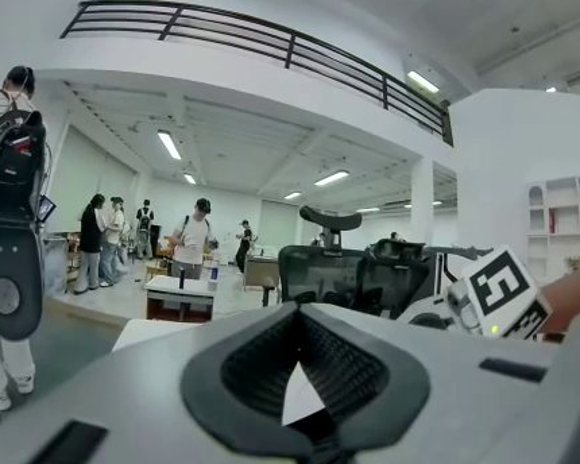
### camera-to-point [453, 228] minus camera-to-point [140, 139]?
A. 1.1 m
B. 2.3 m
A

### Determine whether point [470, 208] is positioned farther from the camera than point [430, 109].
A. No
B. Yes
A

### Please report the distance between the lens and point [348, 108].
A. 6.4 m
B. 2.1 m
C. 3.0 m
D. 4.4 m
B

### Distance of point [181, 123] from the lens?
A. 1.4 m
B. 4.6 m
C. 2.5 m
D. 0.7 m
C

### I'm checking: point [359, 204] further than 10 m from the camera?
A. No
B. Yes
A

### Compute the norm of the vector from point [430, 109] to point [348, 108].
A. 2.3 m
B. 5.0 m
A

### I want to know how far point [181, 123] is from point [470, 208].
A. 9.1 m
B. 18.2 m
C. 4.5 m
C

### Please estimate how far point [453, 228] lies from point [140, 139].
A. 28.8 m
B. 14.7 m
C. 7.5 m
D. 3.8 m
C

